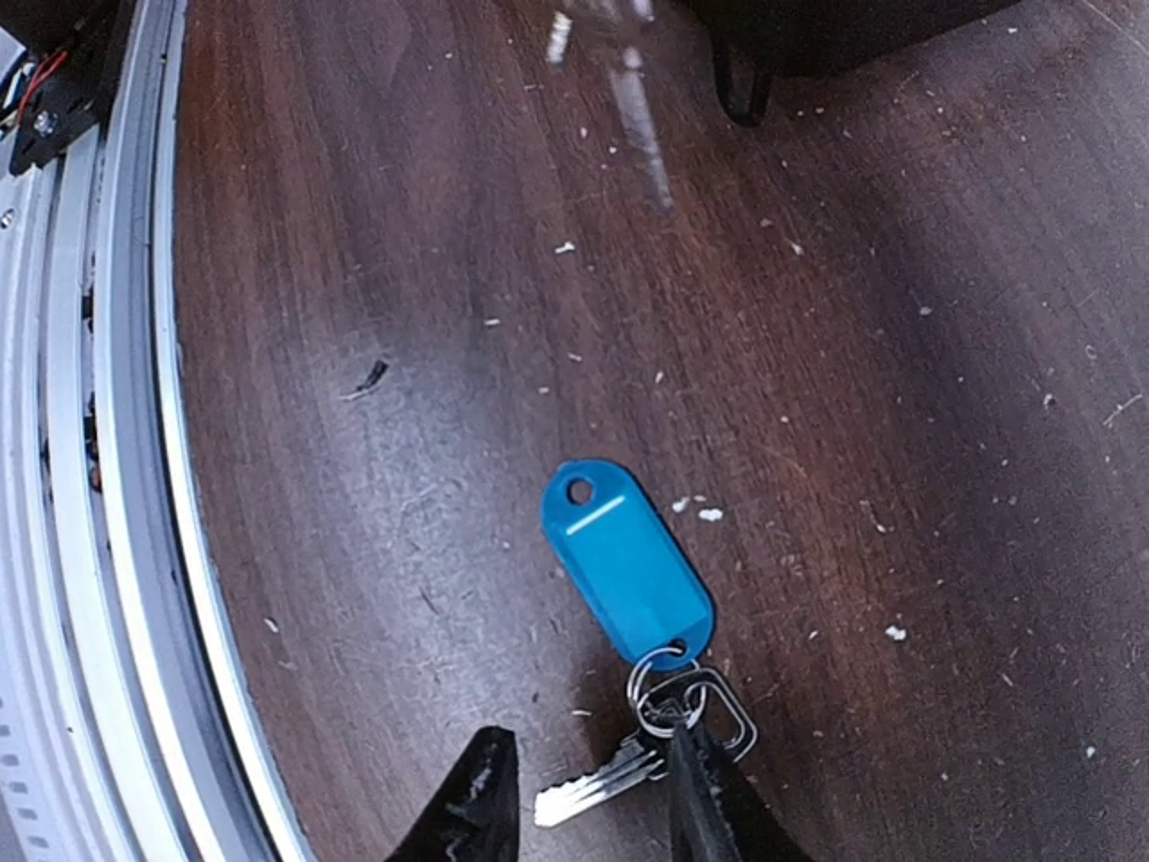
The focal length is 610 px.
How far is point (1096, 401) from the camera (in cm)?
11.8
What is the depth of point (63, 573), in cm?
14.6
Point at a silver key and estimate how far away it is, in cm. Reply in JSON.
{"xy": [640, 758], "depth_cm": 11.8}
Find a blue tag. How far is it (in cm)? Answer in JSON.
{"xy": [629, 566], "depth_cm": 12.5}
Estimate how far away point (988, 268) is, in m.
0.128
